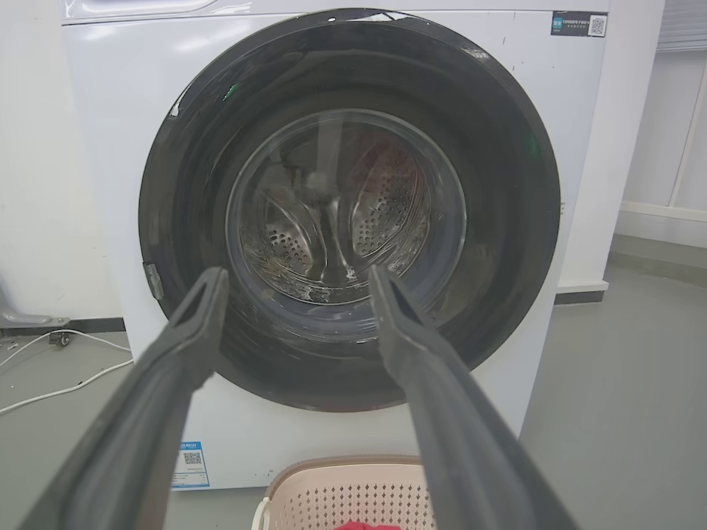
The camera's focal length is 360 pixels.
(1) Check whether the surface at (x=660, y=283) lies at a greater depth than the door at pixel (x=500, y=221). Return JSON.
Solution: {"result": true}
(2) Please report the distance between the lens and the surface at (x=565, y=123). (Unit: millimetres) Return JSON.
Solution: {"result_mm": 457}
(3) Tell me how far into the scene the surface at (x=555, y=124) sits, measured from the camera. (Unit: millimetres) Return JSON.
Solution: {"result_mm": 455}
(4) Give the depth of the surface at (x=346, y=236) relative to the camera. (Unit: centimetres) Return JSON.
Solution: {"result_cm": 51.1}
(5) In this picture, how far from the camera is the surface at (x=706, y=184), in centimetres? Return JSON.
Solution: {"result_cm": 141.5}
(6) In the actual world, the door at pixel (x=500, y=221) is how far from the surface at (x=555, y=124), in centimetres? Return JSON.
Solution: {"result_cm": 13.5}
